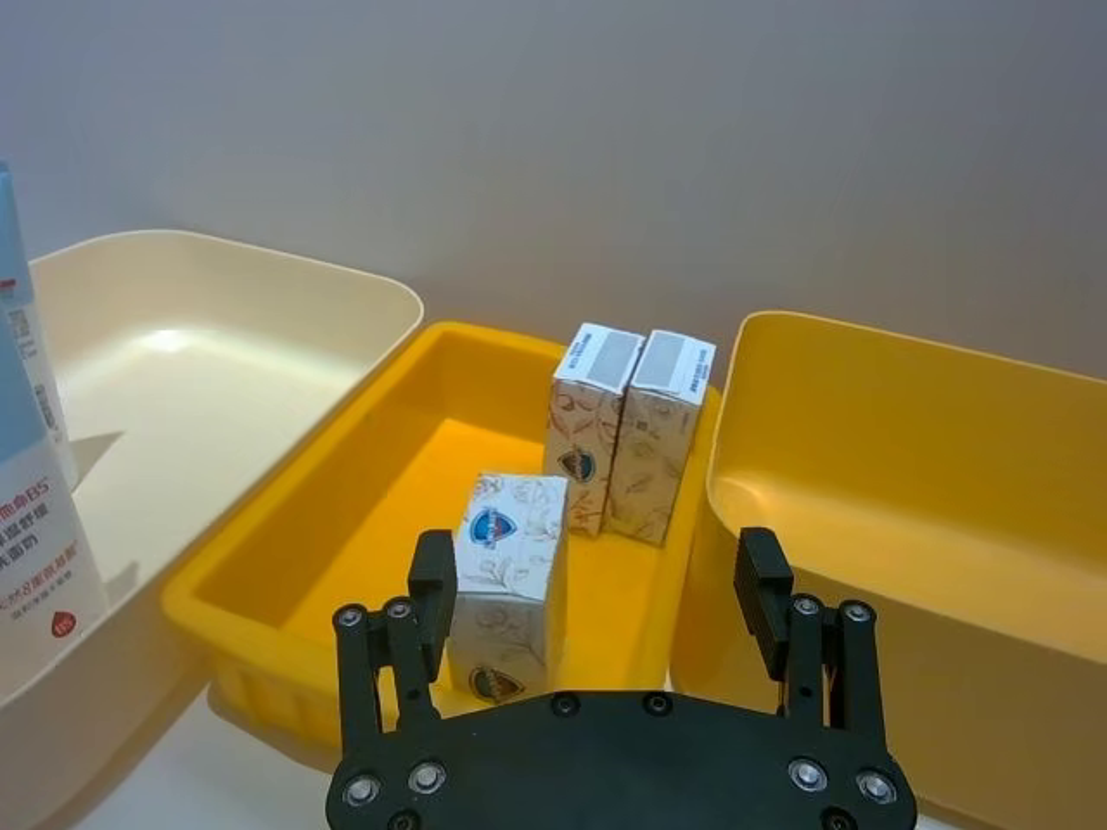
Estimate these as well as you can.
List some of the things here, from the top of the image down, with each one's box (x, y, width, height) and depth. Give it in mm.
- blue and white package: [0, 161, 78, 328], 310 mm
- cream plastic bin: [0, 232, 422, 598], 479 mm
- yellow plastic bin: [673, 313, 434, 517], 396 mm
- yellow plastic bin: [164, 323, 556, 421], 344 mm
- white floral box: [543, 323, 100, 211], 324 mm
- blue and white package: [0, 327, 107, 373], 248 mm
- white floral box: [604, 330, 112, 215], 323 mm
- white floral box: [448, 474, 119, 228], 227 mm

